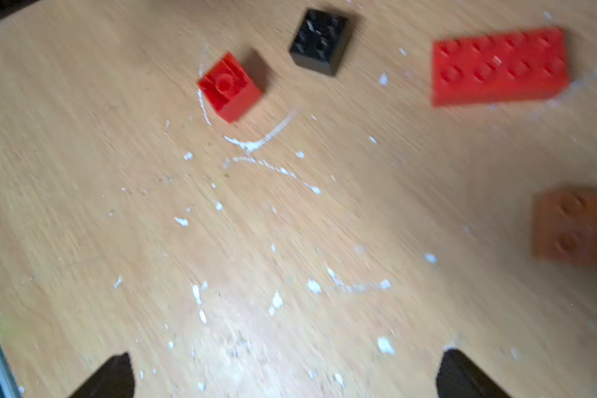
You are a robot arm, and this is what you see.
Give me the width of the red square seen at column 226, row 84, please.
3.7 centimeters
Range to the red square seen at column 226, row 84?
24.3 centimeters
Next, the distance between the orange-brown brick seen at column 582, row 219 and the red square seen at column 226, row 84.
20.9 centimeters
